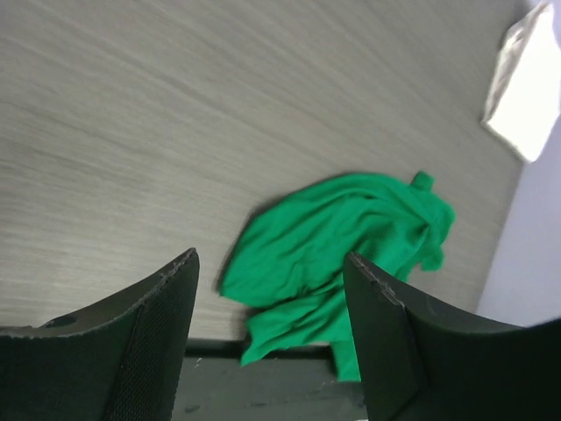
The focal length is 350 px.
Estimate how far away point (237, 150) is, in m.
0.346
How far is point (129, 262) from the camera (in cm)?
30.4
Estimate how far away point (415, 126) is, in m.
0.514
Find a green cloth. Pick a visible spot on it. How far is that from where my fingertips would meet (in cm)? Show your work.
Where the fingertips would meet: pixel (273, 254), depth ≈ 14.9 cm
Green cloth: pixel (283, 271), depth ≈ 39.7 cm
Forward = object depth - fingertip depth = 39.7 - 14.9 = 24.8 cm
Right of the fingertips ≈ 0.6 cm
Down from the fingertips ≈ 5.0 cm
Straight-line distance = √(forward² + right² + down²) = √(24.8² + 0.6² + 5.0²) = 25.3 cm
